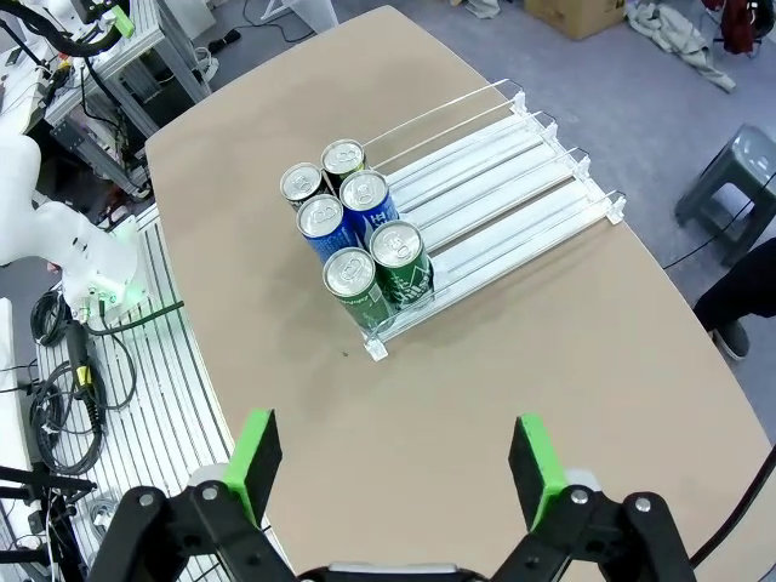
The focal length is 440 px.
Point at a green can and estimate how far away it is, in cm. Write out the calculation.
Location: (405, 267)
Opposite edges: (378, 272), (425, 252)
Size in pixels = √((425 - 378)² + (272 - 252)²) = 51 px
Actual size ≈ 5.0 cm
Distance from the camera = focal length × actual size / size in pixels = 440 × 5.0 / 51 = 43.1 cm
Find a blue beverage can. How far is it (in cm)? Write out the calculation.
Location: (365, 194)
Opposite edges: (347, 216), (390, 195)
Size in pixels = √((390 - 347)² + (216 - 195)²) = 48 px
Actual size ≈ 5.1 cm
Distance from the camera = focal length × actual size / size in pixels = 440 × 5.1 / 48 = 46.8 cm
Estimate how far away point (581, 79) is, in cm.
170.8
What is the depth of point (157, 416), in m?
0.706
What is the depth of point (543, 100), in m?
1.701
